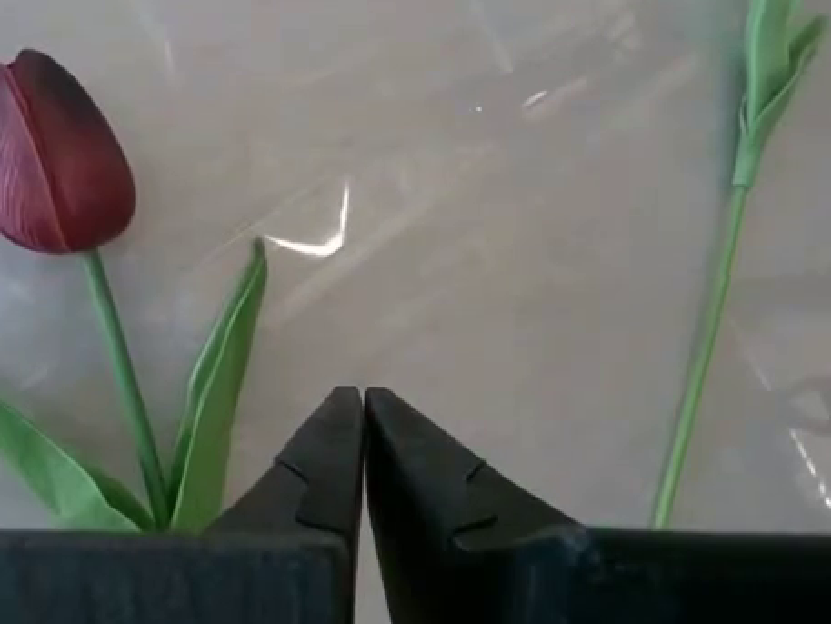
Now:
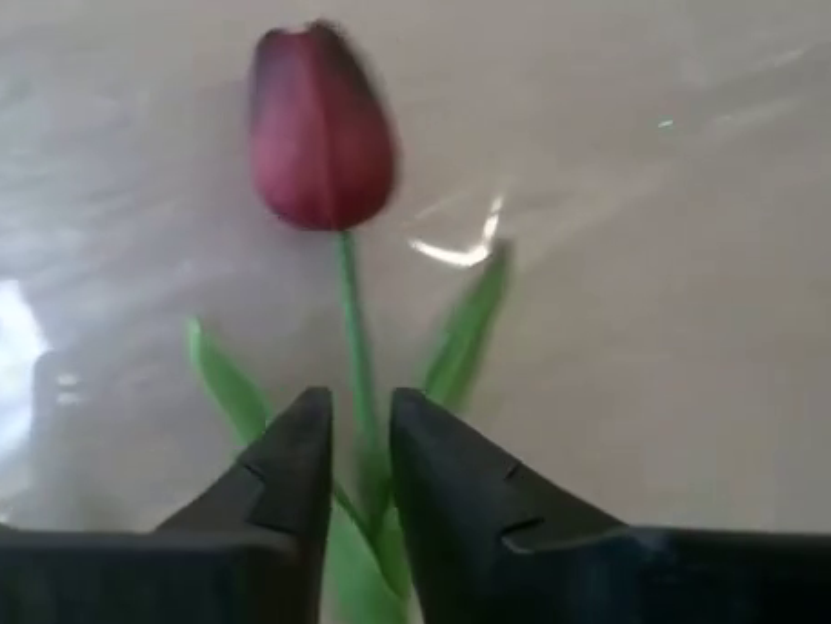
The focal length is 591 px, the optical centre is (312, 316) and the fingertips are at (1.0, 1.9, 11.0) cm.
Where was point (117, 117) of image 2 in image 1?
out of view
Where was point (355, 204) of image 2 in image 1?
[90, 226]
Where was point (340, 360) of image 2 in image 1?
[107, 379]
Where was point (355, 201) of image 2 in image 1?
[89, 222]
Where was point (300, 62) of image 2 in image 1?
[12, 93]
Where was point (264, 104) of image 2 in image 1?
out of view
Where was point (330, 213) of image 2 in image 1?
[62, 237]
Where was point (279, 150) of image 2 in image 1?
[2, 180]
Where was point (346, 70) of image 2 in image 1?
[61, 95]
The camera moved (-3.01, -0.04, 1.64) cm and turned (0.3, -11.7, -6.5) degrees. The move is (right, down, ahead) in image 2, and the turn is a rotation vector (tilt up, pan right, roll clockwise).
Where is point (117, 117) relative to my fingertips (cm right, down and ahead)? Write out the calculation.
In image 1: out of view, so can't triangulate
Depth ~ 14.4 cm
Right of the camera = (x - centre x) * depth / focal length = (117 - 312) * 14.4 / 591 = -4.8 cm
Down from the camera = (y - centre y) * depth / focal length = (117 - 316) * 14.4 / 591 = -4.8 cm
From the fingertips = (right, down, depth) - fingertips = (-4.8, -4.8, 14.4) - (1.0, 1.9, 11.0) = (-5.8, -6.7, 3.4) cm
Between the fingers? no
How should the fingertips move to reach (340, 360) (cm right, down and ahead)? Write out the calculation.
In image 1: (107, 379)
Lens distortion: small
With the camera's turn undone = (107, 379) rotated by (-0.3, 11.7, 6.5) degrees = (229, 363)
Parallax in x = 229 - 340 = -111 px
Pixels from centre = 229 - 312 = -83 px
Depth = (focal length * move right - pixels from centre * move ahead) / parallax = (591 * (-3.01) - (-83) * 1.64) / (-111) = (-1778.91 - (-136.12)) / (-111) = -1642.79 / (-111) = 14.8 cm
Right of the camera = (x - centre x) * depth / focal length = (340 - 312) * 14.8 / 591 = 0.7 cm
Down from the camera = (y - centre y) * depth / focal length = (360 - 316) * 14.8 / 591 = 1.1 cm
From the fingertips = (right, down, depth) - fingertips = (0.7, 1.1, 14.8) - (1.0, 1.9, 11.0) = (-0.3, -0.8, 3.8) cm
Between the fingers? no
